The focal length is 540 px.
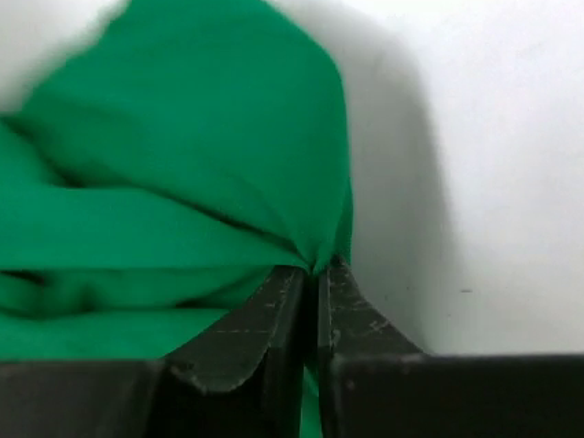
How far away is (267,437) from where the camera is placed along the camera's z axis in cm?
7.0

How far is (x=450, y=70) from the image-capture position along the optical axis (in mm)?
161

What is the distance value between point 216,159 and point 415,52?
0.07m

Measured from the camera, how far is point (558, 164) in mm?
158

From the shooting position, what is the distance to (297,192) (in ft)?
0.48

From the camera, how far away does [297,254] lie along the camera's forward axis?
0.495 feet

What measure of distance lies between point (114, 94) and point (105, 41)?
2.0 centimetres

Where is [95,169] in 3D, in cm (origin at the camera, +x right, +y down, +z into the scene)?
(-6.7, -1.7, 18.8)

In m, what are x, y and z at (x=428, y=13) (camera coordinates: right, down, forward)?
(0.041, -0.062, 0.158)

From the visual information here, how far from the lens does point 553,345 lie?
0.18 metres

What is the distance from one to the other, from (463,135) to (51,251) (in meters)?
0.14

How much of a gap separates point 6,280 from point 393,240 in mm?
135

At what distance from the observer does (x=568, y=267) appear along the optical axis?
0.17 meters

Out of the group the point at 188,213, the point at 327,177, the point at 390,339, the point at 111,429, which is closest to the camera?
the point at 111,429

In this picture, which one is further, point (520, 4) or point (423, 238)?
point (423, 238)

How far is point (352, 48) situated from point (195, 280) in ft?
0.29

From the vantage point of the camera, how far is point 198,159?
16.7 cm

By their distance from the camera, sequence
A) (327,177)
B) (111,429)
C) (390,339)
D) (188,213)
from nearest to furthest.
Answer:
(111,429) < (390,339) < (327,177) < (188,213)

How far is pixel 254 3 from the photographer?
0.526 feet

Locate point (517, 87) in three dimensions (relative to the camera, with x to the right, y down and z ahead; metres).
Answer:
(0.067, -0.039, 0.155)

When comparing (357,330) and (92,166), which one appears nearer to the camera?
(357,330)

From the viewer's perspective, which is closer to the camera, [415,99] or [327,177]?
[327,177]
